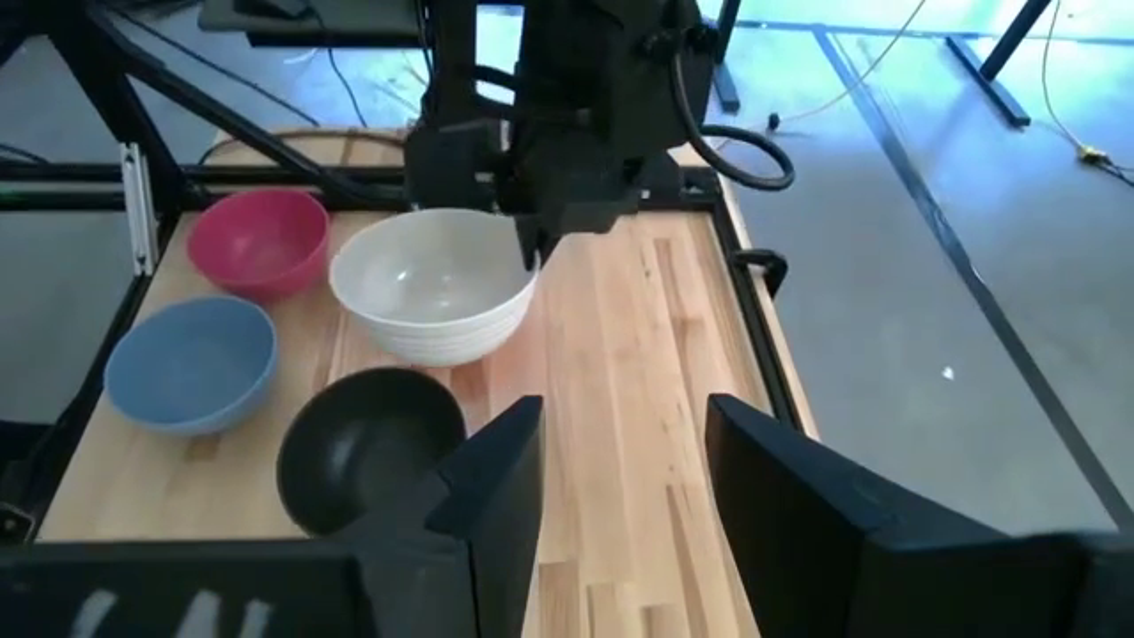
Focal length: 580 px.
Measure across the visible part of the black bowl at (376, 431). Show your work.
Physical span ≈ 15.2 cm
Opposite edges: (287, 513), (431, 380)
Span in the image = √((431 − 287)² + (513 − 380)²) = 196 px
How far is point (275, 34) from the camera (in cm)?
94.5
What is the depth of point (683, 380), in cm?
67.7
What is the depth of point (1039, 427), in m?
1.72
